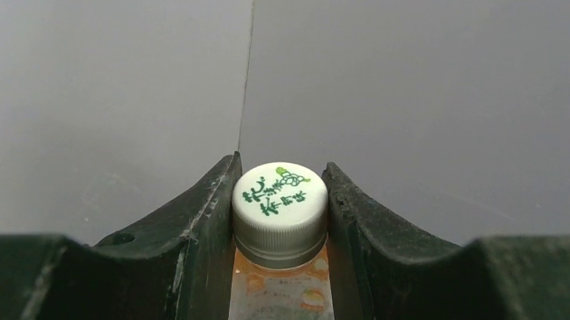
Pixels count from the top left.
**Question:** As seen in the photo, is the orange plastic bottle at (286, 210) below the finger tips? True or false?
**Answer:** True

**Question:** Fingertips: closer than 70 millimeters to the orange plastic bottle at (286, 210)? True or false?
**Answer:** True

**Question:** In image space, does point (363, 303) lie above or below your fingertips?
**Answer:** Below

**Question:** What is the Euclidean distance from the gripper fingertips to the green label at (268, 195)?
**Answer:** Around 32 millimeters

